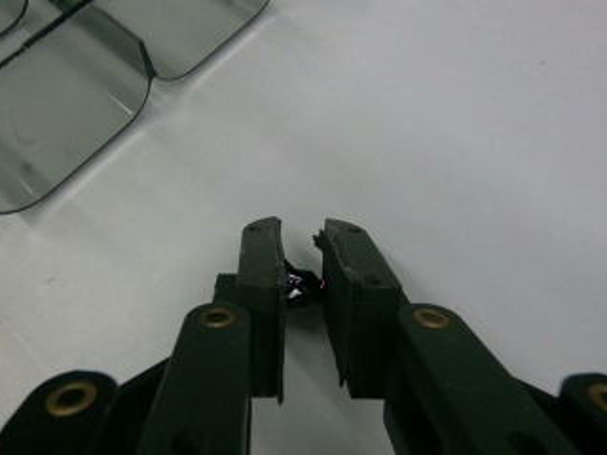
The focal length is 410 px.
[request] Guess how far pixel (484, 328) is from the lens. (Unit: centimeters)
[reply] about 11.5 centimeters
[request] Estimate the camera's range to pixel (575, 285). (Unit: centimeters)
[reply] about 12.2 centimeters
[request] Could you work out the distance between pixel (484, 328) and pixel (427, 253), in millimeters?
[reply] about 25 millimeters
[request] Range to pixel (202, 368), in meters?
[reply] about 0.056 meters
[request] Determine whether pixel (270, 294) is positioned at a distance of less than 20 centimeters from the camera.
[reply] yes
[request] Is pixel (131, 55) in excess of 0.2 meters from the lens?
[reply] no
